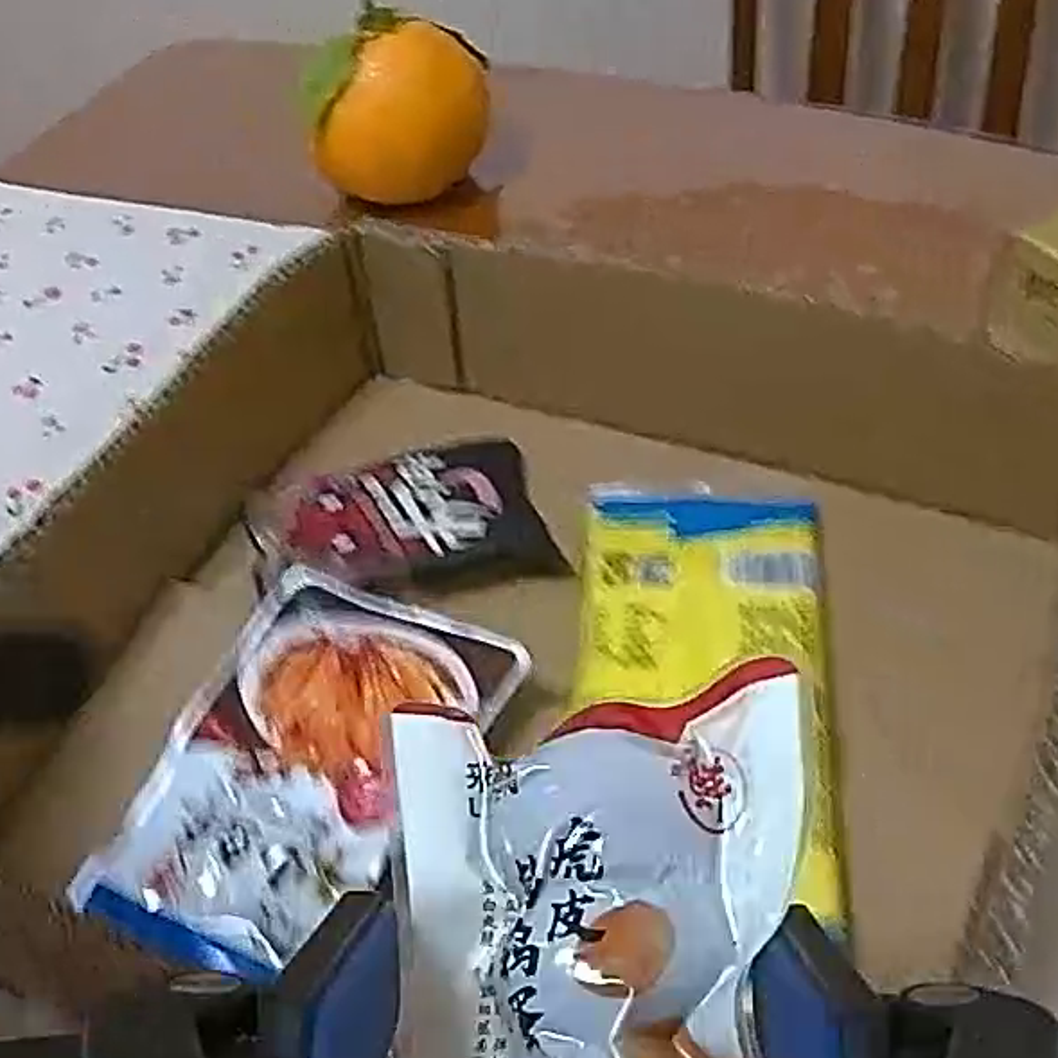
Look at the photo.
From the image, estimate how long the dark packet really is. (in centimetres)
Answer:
8.4 cm.
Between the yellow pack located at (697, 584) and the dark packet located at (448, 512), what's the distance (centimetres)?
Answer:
7.8 cm.
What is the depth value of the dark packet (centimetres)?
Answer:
38.5 cm.
